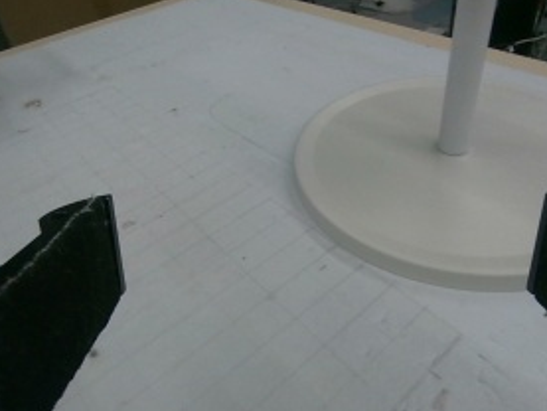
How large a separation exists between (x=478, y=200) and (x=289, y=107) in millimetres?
179

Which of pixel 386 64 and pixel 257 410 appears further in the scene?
pixel 386 64

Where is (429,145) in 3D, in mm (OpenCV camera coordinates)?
(102, -39, 278)

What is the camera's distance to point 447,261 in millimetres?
206

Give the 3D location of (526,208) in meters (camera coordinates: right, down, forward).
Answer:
(0.134, 0.001, 0.225)

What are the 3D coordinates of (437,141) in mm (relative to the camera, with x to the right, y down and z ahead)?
(106, -42, 276)

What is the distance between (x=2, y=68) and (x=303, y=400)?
1.746 ft

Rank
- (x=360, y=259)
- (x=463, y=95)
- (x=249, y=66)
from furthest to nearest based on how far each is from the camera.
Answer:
1. (x=249, y=66)
2. (x=463, y=95)
3. (x=360, y=259)

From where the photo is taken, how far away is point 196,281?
0.230m

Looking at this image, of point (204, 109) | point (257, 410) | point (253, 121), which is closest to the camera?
point (257, 410)

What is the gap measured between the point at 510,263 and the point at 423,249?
0.128 feet

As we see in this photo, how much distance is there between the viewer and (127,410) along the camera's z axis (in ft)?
0.597

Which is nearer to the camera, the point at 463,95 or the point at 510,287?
the point at 510,287

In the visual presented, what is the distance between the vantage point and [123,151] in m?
0.337

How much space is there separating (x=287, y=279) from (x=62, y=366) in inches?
6.28

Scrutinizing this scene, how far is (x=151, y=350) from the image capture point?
0.662ft

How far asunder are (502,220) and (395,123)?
0.110 m

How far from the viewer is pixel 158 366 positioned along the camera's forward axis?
0.196 m

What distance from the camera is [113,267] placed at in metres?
0.090

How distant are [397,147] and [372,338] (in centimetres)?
13.7

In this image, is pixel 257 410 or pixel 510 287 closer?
pixel 257 410

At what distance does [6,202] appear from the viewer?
0.996 ft

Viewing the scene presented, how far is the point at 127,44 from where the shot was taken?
20.72 inches
